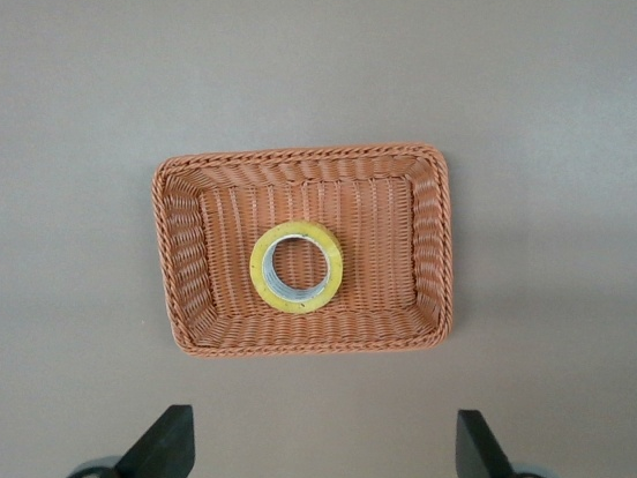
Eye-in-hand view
the brown basket at <433, 254> vert. offset from the tool axis, wrist cam:
41 mm up
the tape at <298, 267> sideways distance from gripper:
64 mm left
fingertip-to-brown basket at <433, 254> lateral offset:
105 mm right
